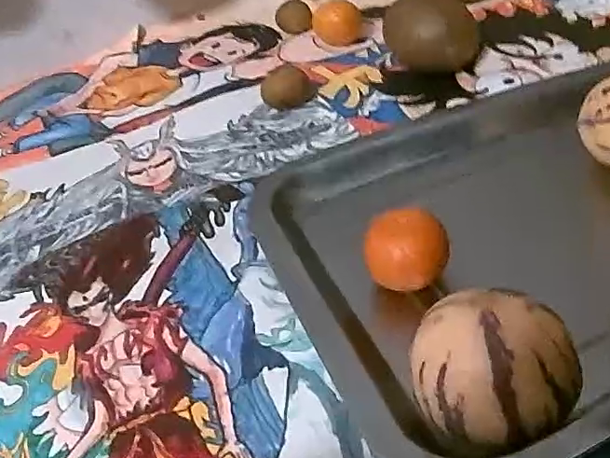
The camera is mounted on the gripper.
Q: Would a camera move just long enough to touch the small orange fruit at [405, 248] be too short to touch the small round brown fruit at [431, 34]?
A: Yes
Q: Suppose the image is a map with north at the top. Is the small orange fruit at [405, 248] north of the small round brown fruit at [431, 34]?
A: No
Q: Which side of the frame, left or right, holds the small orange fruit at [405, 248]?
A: Right
